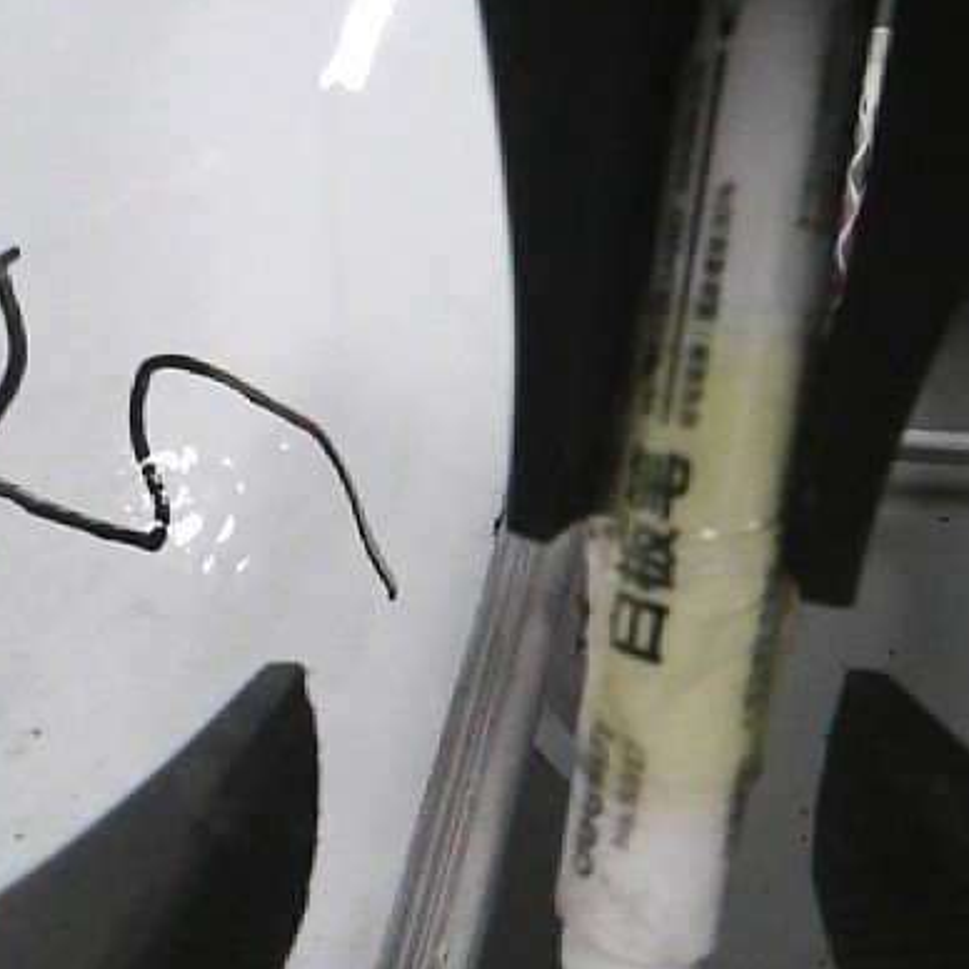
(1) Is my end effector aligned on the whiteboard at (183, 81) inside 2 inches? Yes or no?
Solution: no
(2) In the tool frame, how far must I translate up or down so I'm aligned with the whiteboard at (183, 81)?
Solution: The TCP, moving up or down in gripper coordinates to center on the whiteboard at (183, 81), needs to go 4.2 centimetres up.
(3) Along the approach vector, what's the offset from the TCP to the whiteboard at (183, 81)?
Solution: The remaining forward travel before the fingers are even with the whiteboard at (183, 81) is 19.6 centimetres.
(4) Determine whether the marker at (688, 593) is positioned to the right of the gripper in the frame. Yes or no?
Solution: yes
